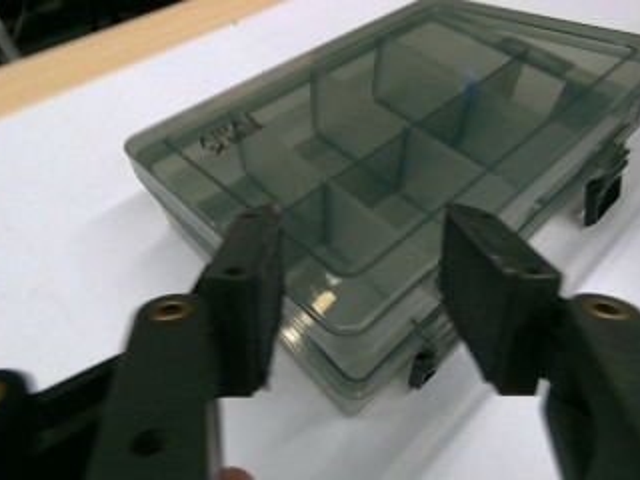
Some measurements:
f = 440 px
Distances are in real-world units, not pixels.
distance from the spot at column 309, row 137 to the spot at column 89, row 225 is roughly 12.1 centimetres
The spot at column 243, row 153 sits 20.8 centimetres from the camera.
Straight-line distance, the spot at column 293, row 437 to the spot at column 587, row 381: 11.4 centimetres.
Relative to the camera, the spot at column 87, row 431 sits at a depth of 6.5 centimetres.
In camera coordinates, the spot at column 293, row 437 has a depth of 15.1 centimetres.
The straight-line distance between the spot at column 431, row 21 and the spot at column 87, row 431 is 26.7 centimetres.
